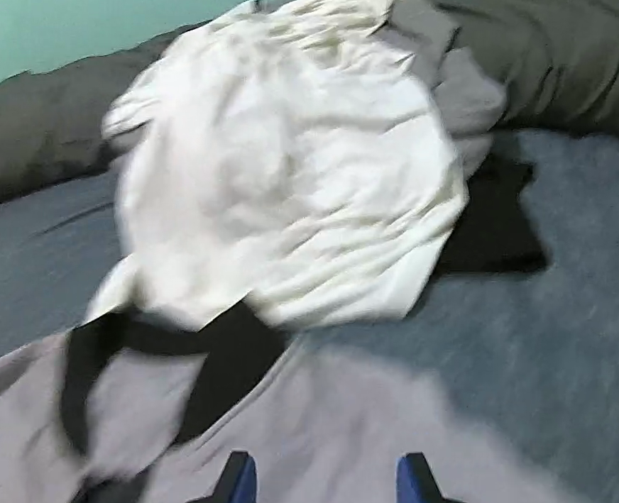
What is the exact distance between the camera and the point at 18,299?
0.440 meters

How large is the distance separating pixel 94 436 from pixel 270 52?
412 millimetres

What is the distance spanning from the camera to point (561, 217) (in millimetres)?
363

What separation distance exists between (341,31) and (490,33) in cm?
20.1

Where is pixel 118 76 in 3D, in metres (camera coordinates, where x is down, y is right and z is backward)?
(-0.334, -0.338, -0.695)

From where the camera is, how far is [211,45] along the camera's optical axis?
1.474ft

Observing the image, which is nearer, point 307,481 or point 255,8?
point 307,481

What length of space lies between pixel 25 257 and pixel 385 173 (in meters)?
0.486

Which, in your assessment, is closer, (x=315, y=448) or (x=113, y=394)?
(x=315, y=448)

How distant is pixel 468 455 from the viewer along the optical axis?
196mm

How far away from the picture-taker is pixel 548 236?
343 millimetres

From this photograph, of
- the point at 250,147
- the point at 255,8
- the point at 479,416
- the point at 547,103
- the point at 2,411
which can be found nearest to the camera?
the point at 479,416

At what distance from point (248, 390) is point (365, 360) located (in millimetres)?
78

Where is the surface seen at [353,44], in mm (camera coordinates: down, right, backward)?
(-266, 51, -507)

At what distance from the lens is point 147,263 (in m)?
0.388

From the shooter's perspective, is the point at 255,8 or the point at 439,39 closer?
the point at 439,39

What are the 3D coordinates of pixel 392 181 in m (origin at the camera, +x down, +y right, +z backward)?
(-0.065, 0.074, -0.391)

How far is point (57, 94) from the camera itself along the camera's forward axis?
28.23 inches

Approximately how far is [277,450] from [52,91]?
2.751 feet

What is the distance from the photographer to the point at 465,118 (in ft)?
1.449

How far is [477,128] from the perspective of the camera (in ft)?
1.433

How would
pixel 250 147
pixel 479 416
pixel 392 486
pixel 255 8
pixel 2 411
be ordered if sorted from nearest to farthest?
pixel 392 486, pixel 479 416, pixel 2 411, pixel 250 147, pixel 255 8

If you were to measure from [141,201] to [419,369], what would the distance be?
30.8 centimetres
